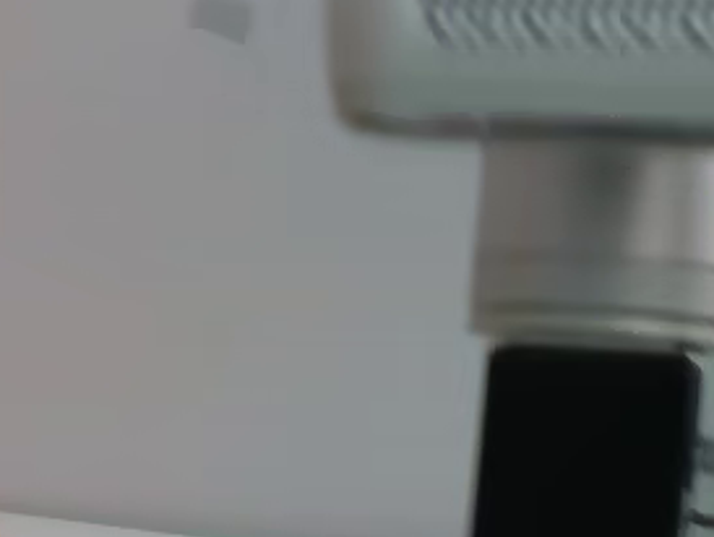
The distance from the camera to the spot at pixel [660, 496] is 29.2cm.
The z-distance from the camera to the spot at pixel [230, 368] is 81.3cm.
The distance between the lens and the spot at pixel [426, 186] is 79.4cm.
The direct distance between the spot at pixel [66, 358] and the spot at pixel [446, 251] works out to 20.6cm.
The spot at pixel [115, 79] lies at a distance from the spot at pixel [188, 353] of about 14.4cm.
